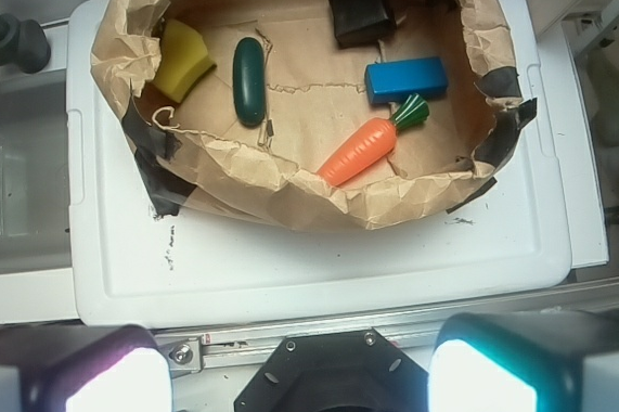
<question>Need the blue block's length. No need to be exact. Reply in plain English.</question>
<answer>The overall length of the blue block works out to 7 cm.</answer>
